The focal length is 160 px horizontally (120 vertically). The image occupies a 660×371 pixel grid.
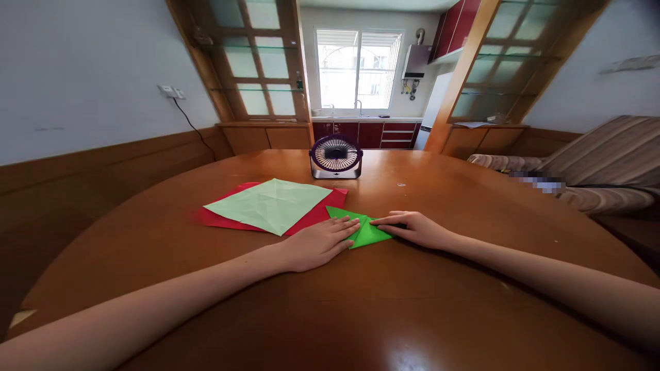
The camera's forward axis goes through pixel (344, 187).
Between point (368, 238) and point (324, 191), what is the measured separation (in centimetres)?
21.1

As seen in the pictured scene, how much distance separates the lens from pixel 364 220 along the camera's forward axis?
341mm

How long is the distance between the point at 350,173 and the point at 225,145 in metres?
1.65

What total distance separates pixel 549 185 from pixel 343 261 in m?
2.13

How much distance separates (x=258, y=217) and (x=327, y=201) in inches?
6.06

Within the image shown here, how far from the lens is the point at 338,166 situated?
0.52 metres

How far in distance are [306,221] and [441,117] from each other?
2136 millimetres

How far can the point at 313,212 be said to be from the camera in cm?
36.6

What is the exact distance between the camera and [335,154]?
0.51 meters

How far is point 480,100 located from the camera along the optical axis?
1.75 metres

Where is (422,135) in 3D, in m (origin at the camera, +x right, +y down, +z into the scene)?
(1.202, -1.063, 2.546)

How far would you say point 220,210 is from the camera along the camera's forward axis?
362 millimetres

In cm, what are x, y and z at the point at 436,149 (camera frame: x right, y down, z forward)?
(101.0, -54.5, 181.3)

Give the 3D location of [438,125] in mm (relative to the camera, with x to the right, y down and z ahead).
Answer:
(1036, -903, 1827)

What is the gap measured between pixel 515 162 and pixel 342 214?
1884 mm

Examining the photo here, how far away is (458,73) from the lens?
1501 mm

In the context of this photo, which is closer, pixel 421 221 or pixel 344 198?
pixel 421 221

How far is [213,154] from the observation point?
1.52 m

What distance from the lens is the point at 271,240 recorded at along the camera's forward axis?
0.29 m
